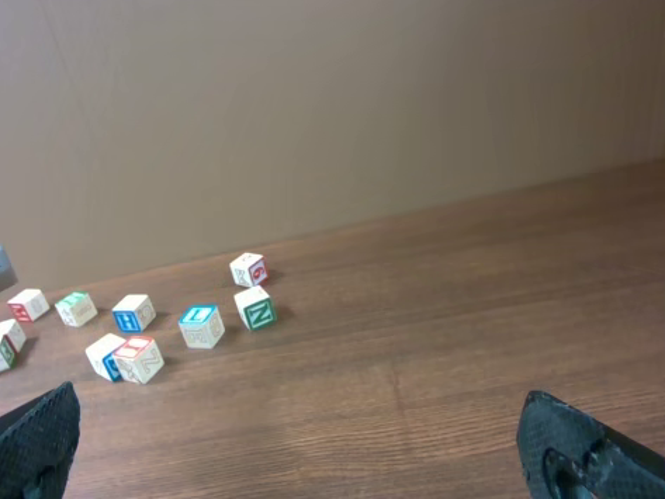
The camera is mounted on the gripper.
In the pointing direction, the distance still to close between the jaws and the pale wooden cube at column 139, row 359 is 25.9 cm.
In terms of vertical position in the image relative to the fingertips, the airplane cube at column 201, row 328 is further up.
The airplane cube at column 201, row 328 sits 35.6 cm from the gripper's fingertips.
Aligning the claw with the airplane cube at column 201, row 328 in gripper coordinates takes 9.5 cm left and 18.2 cm down.
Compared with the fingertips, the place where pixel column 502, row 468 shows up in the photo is lower.
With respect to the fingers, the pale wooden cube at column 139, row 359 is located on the left.
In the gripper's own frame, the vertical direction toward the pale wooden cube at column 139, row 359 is down.
